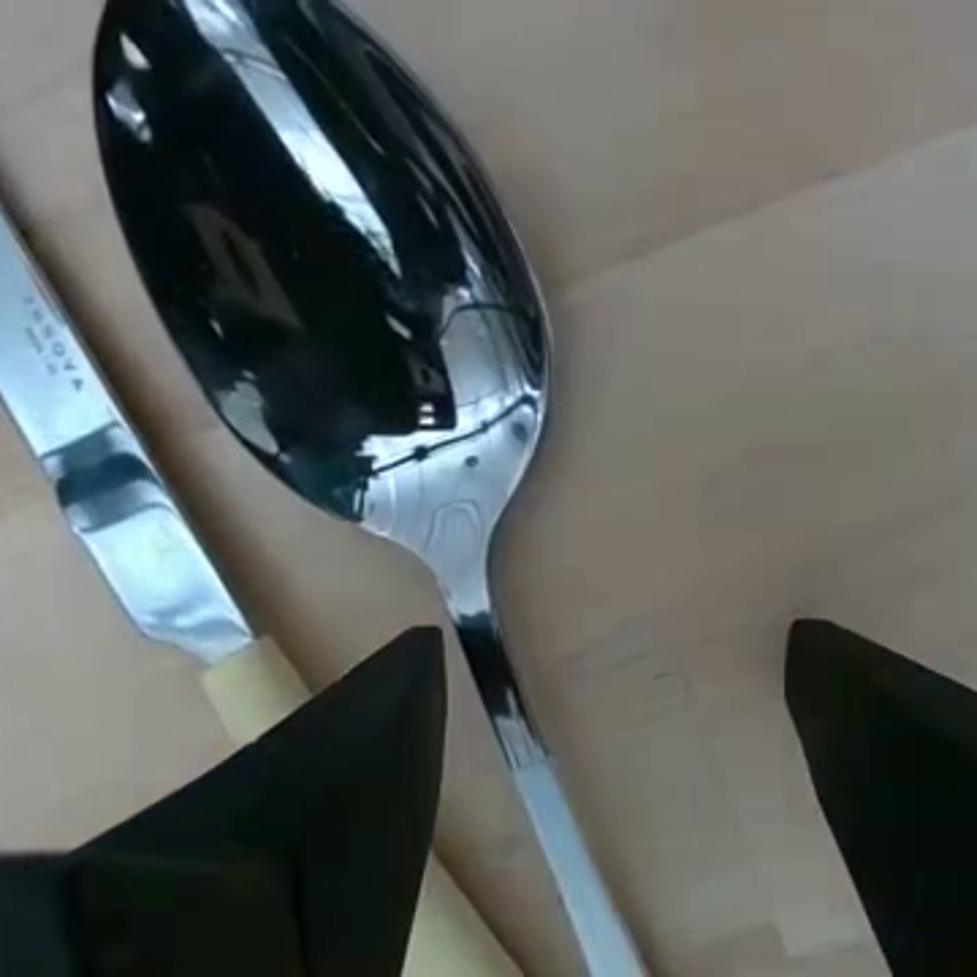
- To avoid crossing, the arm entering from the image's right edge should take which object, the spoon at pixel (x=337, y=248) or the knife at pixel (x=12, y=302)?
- The spoon.
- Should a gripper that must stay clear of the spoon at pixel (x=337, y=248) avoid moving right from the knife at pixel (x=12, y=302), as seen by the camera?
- Yes.
